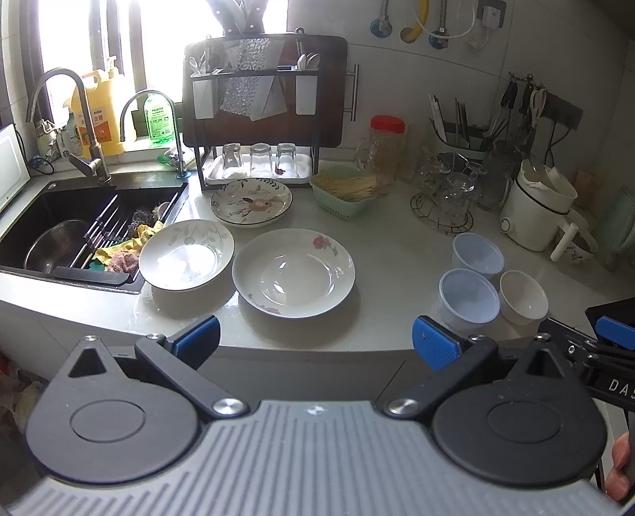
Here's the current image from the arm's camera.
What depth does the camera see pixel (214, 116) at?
About 59.7 centimetres
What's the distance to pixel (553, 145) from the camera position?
About 76.6 centimetres
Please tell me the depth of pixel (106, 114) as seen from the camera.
About 67.3 centimetres
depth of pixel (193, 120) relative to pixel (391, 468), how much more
About 54.0 centimetres
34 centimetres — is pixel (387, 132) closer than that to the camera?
No
